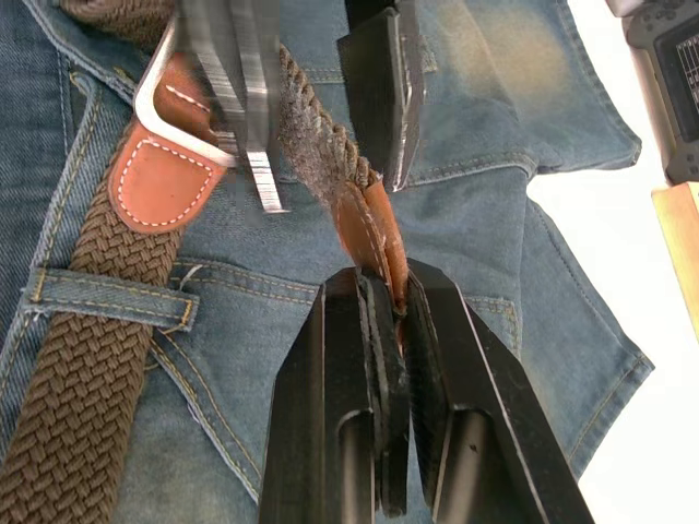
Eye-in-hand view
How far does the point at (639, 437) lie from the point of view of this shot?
33.0 cm

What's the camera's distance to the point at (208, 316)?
19.1 cm

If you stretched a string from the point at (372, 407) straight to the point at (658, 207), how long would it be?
48.9 cm

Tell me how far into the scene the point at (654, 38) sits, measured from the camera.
47.5 cm

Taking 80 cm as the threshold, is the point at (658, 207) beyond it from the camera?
no

